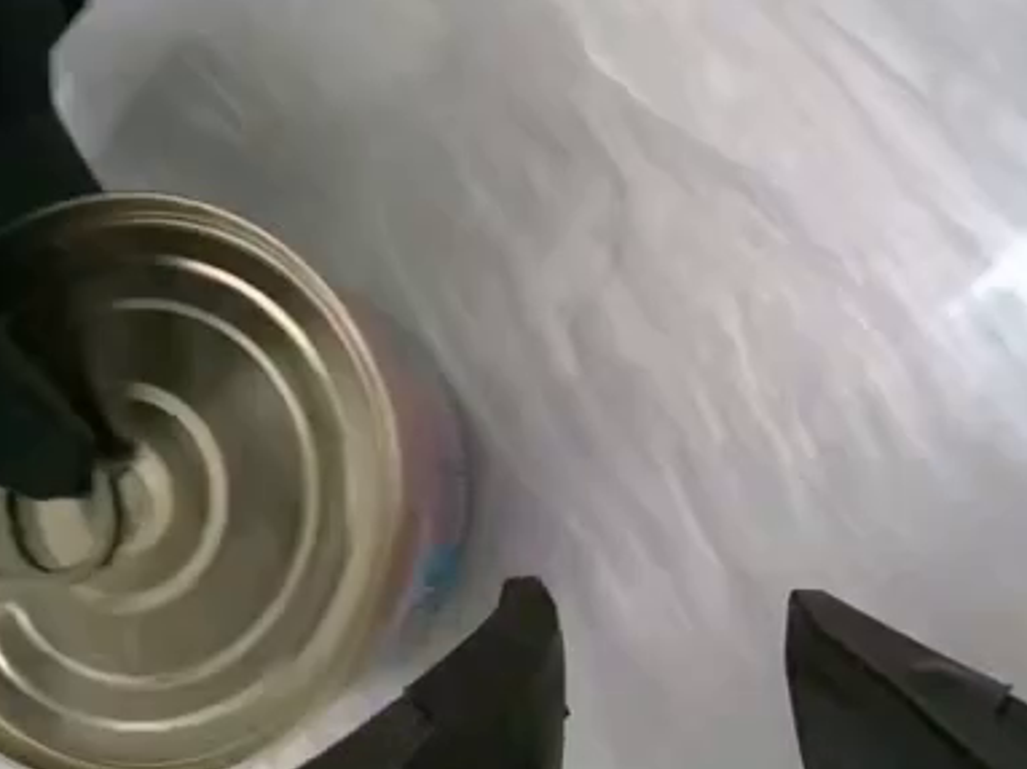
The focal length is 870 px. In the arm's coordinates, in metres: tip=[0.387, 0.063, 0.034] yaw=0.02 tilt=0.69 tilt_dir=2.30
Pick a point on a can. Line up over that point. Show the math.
Can: pixel (135, 620)
Where the gripper would land: (760, 615)
Error right in the picture ≈ -0.076 m
Error up in the picture ≈ -0.001 m
Picture right, in the arm's axes = (cos(yaw), sin(yaw)) = (cos(0.02), sin(0.02)) = (1.000, 0.020)
Picture up, in the arm's axes = (-sin(yaw), cos(yaw)) = (-0.020, 1.000)
Move = error right × picture right + error up × picture up = -0.076 × (1.000, 0.020) + (-0.001) × (-0.020, 1.000) = (-0.076, -0.003) m
Target = tip + move = (0.387, 0.063) + (-0.076, -0.003) = (0.311, 0.060) m
Length of the move = √((-0.076)² + (-0.003)²) = 0.076 m
Lined up already (within 0.02 m)? 0.076 ≥ 0.02, so no
